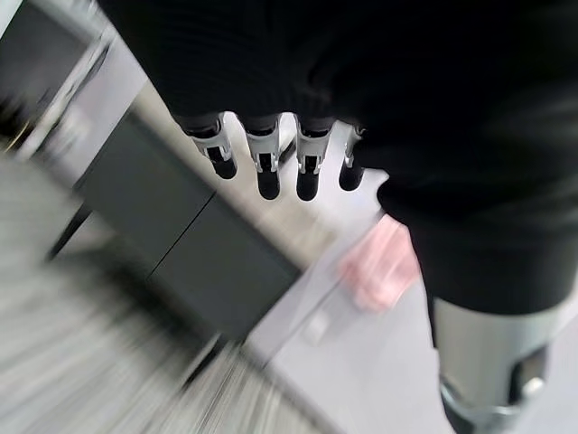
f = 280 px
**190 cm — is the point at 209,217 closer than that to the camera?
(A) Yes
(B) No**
A

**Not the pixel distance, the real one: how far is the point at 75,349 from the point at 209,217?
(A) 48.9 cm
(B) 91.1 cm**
A

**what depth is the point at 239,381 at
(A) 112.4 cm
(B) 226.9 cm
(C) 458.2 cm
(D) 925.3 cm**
A

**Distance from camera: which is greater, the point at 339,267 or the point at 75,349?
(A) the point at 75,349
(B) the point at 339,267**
B

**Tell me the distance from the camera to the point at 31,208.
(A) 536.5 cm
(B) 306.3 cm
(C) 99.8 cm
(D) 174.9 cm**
C

